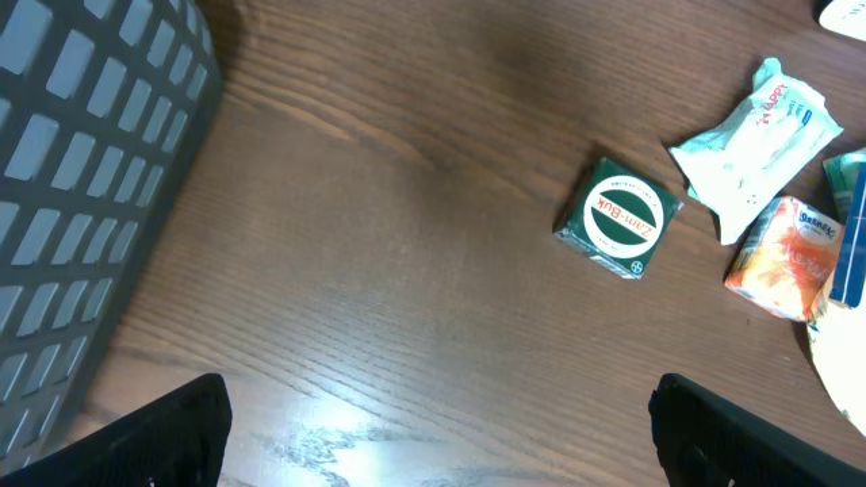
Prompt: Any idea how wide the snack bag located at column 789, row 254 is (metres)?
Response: approximately 0.056 m

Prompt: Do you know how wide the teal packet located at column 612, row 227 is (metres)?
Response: approximately 0.063 m

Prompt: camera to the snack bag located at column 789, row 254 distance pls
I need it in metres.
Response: approximately 0.297 m

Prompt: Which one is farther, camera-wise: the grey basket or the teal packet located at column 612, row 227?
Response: the teal packet

